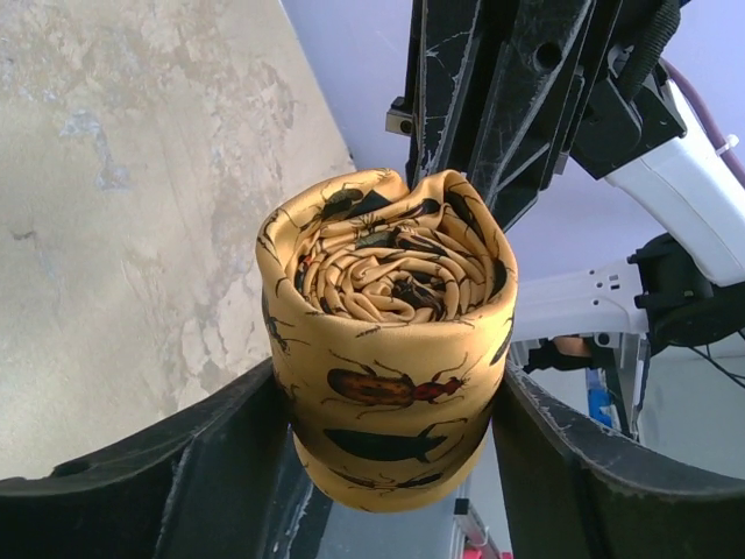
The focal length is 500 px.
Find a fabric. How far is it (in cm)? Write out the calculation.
Position in the image: (385, 259)
Edge pixels: (369, 171), (428, 505)
Apparent size = √((428 − 369)² + (505 − 171)²) = 339 px
Real size ≈ 8.7 cm
Depth = focal length × real size / apparent size = 500 × 8.7 / 339 = 12.8 cm
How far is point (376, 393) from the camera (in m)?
0.10
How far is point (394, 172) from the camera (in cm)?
13.4
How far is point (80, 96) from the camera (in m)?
0.33
